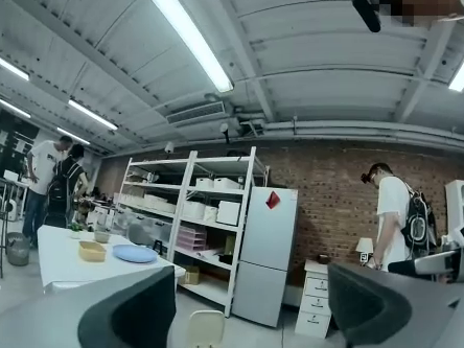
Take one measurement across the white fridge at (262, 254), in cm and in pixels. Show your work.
Real size: about 51.9 cm
Endpoints: (241, 251), (290, 259)
Apparent size = sqrt((290 - 241)^2 + (259 - 251)^2) = 50 px
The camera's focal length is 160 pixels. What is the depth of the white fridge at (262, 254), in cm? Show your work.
Depth = focal length * real size / apparent size = 160 * 51.9 / 50 = 166.1 cm
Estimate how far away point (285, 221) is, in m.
1.587
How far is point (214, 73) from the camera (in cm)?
139.6
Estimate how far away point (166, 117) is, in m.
2.530
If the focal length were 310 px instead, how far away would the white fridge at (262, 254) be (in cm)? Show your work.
Depth = focal length * real size / apparent size = 310 * 51.9 / 50 = 321.8 cm
